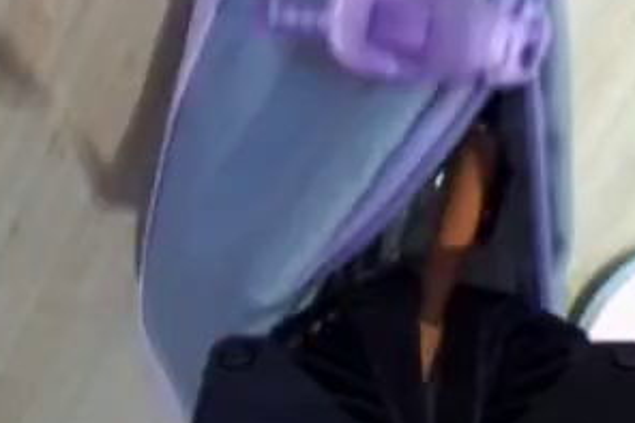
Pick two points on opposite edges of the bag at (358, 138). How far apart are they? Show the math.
True size ~ 10.0 cm
Endpoints: (164, 138), (568, 140)
Size in pixels = sqrt((568 - 164)**2 + (140 - 138)**2) = 404 px
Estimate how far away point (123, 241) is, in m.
0.227
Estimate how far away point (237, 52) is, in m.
0.184
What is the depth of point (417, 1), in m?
0.150
